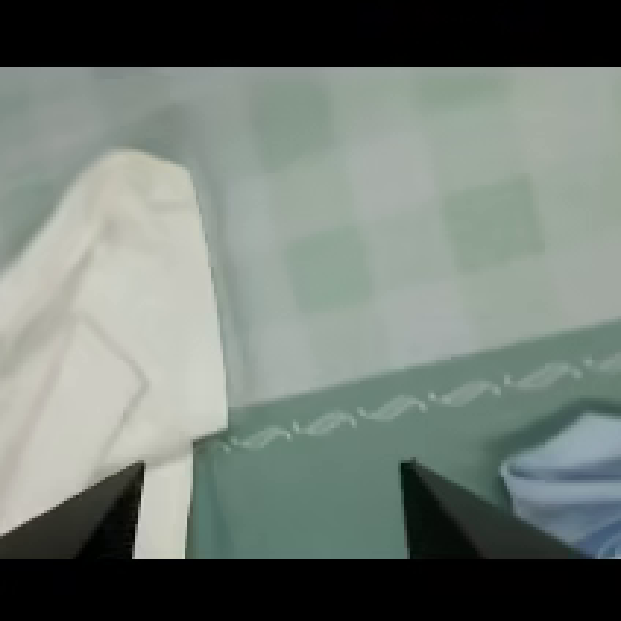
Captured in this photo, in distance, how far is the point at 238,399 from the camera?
38.4 centimetres

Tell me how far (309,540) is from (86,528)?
0.255 m

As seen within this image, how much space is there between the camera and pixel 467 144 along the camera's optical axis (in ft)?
1.140

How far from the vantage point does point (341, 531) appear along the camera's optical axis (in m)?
0.374

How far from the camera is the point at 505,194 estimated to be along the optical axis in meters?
0.345

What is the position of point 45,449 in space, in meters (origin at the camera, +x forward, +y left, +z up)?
(0.409, 0.167, -0.087)

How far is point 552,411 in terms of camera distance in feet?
1.133

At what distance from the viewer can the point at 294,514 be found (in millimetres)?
381

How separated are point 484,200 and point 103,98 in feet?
0.723

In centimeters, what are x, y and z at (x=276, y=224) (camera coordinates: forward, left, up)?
(37.0, 1.9, 4.7)

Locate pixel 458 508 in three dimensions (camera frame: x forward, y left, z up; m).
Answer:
(0.159, -0.035, -0.047)

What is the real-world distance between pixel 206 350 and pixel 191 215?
7.8 cm

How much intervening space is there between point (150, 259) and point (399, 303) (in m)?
0.147

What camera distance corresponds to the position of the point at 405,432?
36.2 centimetres

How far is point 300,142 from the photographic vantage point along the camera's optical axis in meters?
0.364

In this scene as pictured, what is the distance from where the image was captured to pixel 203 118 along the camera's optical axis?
14.77 inches

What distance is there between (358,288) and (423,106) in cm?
9.7

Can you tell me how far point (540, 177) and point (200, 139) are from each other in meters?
0.179
